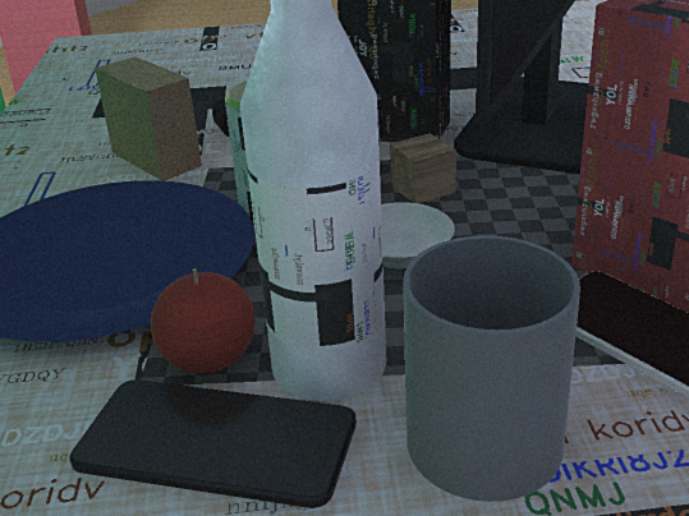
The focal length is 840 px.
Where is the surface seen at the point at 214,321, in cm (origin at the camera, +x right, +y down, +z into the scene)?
(-8.1, 3.9, 52.3)

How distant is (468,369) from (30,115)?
736mm

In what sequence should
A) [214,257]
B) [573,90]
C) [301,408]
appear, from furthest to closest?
[573,90] → [214,257] → [301,408]

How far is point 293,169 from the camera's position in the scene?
0.44m

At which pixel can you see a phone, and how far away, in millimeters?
(671, 344), 542 millimeters

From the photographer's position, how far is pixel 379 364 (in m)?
0.54

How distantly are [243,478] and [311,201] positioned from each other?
0.16m

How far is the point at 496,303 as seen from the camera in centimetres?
49.0

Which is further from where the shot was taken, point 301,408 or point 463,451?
point 301,408

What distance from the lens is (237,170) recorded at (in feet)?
2.33

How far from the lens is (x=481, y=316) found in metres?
0.50

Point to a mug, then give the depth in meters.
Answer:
(488, 378), 0.409 meters

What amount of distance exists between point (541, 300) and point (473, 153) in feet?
1.17

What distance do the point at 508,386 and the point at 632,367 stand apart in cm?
16.4

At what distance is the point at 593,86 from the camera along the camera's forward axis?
55.9cm

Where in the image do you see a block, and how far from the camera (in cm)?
(423,167), 72.3 cm

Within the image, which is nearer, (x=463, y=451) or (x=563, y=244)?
(x=463, y=451)

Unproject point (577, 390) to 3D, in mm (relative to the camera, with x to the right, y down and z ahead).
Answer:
(146, 83, 523)

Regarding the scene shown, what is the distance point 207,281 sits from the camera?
1.767 ft

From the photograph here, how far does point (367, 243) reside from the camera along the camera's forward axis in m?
0.48
